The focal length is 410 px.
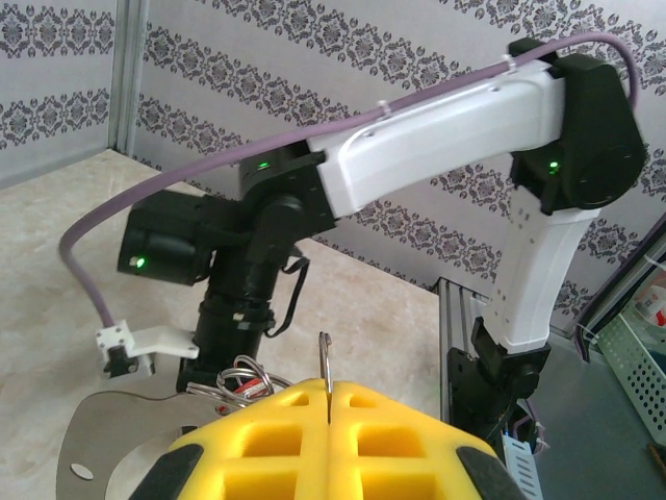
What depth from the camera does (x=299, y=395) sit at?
0.274 ft

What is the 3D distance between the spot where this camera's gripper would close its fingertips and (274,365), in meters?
0.436

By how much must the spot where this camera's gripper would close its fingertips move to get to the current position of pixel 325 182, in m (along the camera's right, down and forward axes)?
(-0.001, -0.083, 0.189)

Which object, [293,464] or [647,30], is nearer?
[293,464]

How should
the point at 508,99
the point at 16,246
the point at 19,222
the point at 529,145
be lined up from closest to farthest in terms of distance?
the point at 508,99
the point at 529,145
the point at 16,246
the point at 19,222

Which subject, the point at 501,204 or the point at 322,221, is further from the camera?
the point at 501,204

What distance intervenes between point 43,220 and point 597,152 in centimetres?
66.6

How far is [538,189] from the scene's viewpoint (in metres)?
0.357

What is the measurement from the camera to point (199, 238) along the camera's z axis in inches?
11.75

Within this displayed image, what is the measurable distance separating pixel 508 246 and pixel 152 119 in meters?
0.734

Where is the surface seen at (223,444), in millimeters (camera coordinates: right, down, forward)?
(-17, 31, 65)

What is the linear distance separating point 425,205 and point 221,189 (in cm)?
42.3

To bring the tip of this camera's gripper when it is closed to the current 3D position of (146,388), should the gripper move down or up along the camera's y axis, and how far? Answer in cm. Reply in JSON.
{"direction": "down", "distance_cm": 6.2}

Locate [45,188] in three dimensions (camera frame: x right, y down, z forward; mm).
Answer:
(-442, -103, 637)

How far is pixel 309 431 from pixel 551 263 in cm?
39.4

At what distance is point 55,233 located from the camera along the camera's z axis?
565mm

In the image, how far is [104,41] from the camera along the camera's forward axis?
725mm

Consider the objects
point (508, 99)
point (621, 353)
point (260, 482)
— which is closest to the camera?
point (260, 482)

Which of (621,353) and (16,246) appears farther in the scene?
(621,353)

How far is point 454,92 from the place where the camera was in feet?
0.958

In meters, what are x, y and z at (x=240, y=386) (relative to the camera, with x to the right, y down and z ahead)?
(-0.063, 0.098, 0.301)

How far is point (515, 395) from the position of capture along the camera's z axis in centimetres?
48.9

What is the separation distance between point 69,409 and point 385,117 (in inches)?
15.27

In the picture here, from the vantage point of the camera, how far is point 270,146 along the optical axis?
291 mm

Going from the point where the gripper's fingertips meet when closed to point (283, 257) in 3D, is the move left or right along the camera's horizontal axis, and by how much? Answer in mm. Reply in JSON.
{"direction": "left", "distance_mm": 32}

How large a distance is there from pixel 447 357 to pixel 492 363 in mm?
146

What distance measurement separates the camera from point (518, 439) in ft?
1.808
